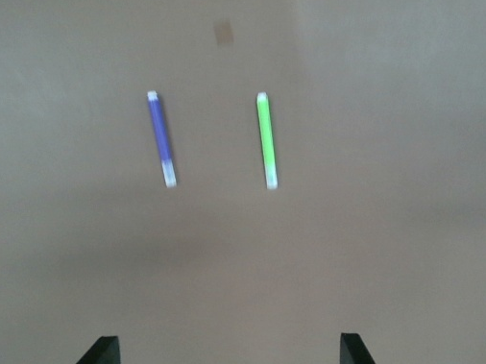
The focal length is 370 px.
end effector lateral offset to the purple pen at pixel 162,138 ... left by 12.5 centimeters
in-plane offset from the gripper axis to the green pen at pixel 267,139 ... right by 2.7 centimeters; up by 11.7 centimeters
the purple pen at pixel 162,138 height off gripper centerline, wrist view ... up by 11.9 centimeters
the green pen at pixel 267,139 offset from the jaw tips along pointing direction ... 38.3 centimeters
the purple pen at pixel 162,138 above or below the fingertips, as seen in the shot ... above
